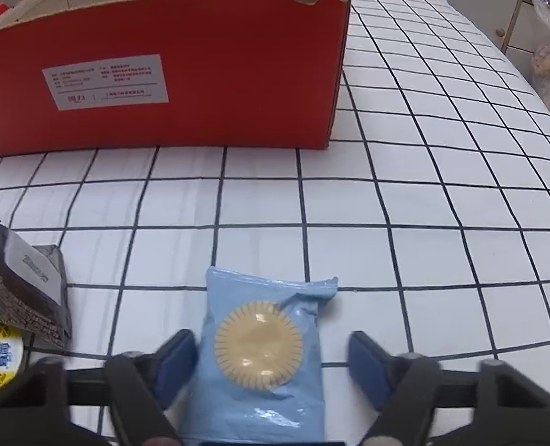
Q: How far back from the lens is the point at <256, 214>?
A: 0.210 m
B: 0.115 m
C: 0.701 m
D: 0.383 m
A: A: 0.210 m
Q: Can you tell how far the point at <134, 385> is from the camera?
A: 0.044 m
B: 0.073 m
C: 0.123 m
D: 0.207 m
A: B: 0.073 m
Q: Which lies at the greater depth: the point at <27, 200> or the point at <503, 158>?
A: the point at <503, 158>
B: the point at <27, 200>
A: A: the point at <503, 158>
